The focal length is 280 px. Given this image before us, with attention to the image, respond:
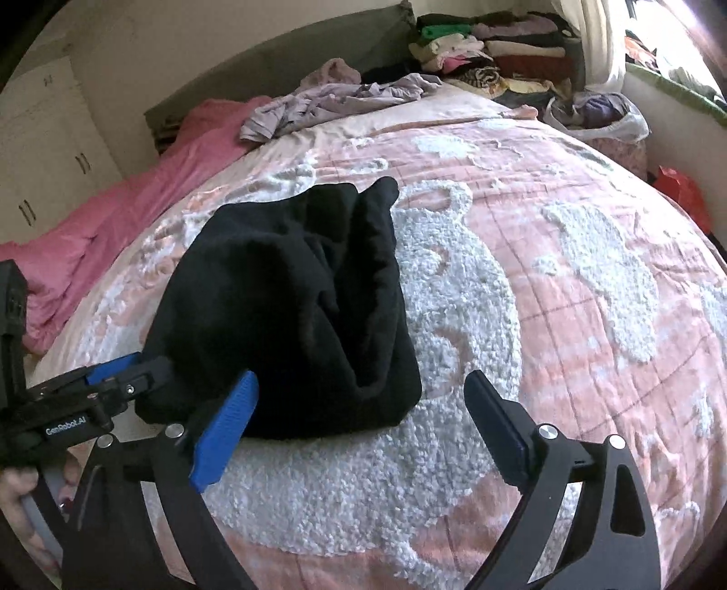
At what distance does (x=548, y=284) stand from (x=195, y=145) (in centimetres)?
112.1

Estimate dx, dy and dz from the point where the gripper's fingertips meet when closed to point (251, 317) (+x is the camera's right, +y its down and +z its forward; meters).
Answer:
(-0.059, -0.026, 0.011)

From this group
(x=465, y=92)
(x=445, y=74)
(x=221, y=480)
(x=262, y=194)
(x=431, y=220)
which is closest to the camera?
(x=221, y=480)

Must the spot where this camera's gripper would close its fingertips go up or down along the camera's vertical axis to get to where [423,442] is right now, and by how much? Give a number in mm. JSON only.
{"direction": "down", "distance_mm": 36}

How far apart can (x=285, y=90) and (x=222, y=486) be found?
1.93m

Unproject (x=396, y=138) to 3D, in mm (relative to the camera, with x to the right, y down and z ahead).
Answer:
(67, -300, 460)

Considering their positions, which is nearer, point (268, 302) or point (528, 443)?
point (528, 443)

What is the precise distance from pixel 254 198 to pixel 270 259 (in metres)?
0.32

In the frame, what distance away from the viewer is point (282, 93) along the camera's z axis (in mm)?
1368

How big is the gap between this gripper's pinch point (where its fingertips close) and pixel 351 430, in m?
0.03

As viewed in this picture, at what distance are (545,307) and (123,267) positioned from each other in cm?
77.8

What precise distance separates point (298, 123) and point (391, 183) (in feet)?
2.54

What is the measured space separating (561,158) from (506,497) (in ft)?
1.32

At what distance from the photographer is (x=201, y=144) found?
31.14 inches

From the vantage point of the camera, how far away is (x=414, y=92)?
0.71 m

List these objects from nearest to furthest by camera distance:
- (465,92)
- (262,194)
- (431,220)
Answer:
(431,220) → (262,194) → (465,92)

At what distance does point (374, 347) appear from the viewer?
0.11 meters

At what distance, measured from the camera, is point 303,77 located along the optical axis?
4.355 feet

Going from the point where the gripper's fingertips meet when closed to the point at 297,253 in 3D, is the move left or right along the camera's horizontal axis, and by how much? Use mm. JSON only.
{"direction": "left", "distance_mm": 34}

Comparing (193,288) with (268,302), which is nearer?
(268,302)

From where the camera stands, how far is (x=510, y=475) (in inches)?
2.41

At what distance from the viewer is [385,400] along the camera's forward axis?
12.0 centimetres

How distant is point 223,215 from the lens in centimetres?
27.1

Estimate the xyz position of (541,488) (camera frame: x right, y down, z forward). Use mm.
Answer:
(43, 45, 44)

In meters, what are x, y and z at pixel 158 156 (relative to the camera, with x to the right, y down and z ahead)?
(-1.671, -1.173, 1.632)

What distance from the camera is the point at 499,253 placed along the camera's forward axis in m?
0.19
